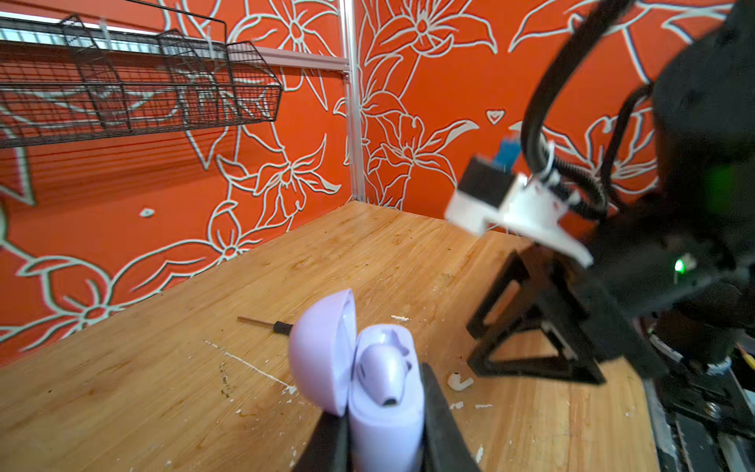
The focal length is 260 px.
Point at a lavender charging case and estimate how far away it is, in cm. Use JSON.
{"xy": [326, 348], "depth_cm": 6.7}
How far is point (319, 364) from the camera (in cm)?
6.6
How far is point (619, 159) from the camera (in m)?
0.551
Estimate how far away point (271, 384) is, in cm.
32.6
